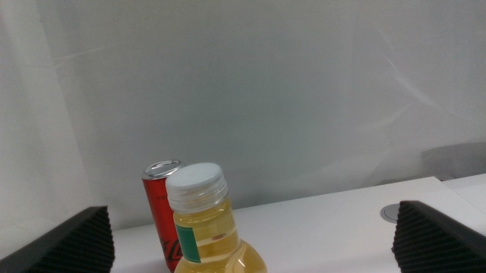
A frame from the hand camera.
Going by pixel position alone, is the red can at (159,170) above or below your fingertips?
above

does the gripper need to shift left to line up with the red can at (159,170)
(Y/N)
Y

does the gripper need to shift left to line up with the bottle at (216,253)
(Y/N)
Y

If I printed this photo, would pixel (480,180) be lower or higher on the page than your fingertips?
higher

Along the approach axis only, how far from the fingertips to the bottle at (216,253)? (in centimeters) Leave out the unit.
8.0

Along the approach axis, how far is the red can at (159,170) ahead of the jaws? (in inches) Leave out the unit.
11.7

